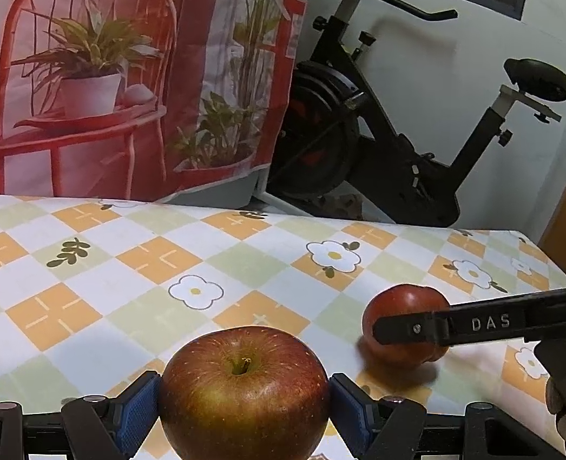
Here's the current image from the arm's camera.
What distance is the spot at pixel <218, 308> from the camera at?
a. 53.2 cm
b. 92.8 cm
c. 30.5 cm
c.
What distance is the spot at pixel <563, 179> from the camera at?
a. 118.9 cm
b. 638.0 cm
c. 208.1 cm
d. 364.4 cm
a.
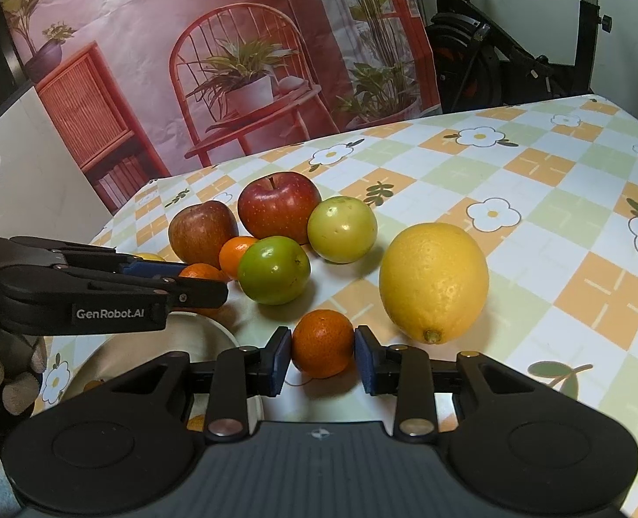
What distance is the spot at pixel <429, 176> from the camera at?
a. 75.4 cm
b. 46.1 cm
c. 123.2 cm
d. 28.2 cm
d.
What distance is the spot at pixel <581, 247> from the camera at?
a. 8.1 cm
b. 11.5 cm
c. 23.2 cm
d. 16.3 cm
d.
